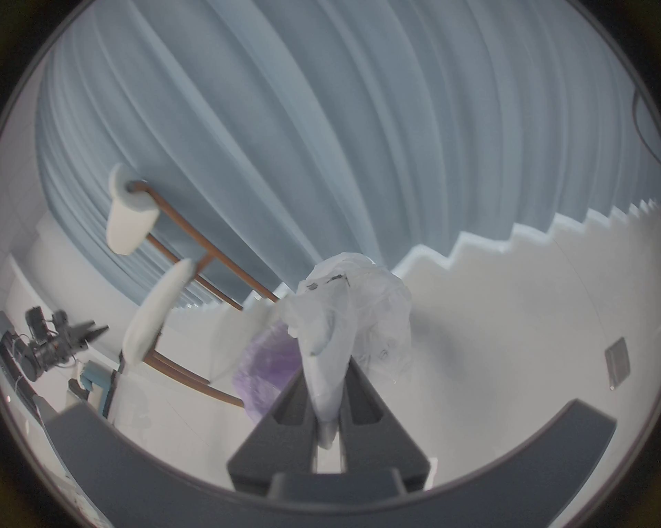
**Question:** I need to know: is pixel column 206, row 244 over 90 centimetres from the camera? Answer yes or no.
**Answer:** No.

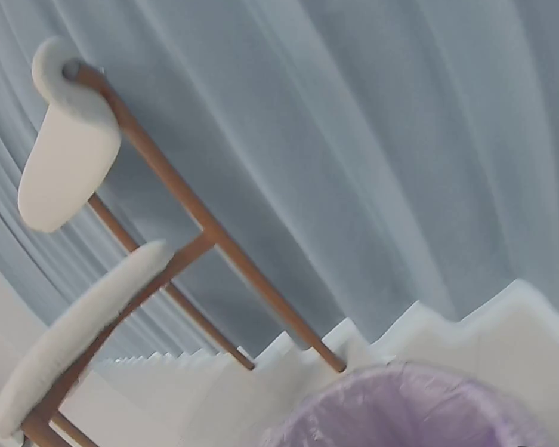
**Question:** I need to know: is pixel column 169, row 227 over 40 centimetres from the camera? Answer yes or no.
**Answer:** Yes.

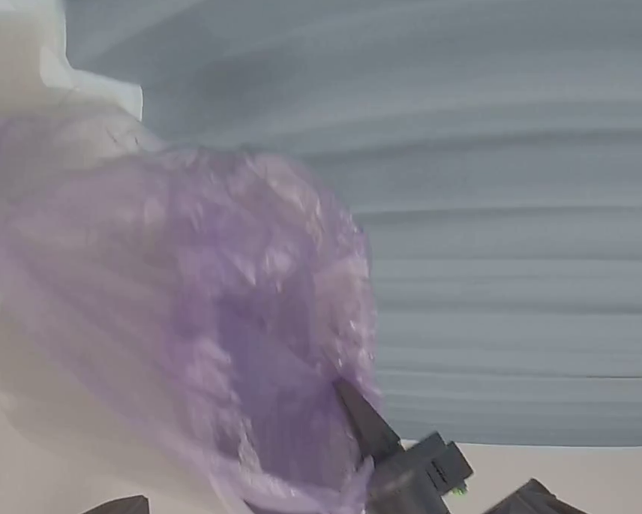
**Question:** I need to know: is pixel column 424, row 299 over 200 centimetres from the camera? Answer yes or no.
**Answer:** No.

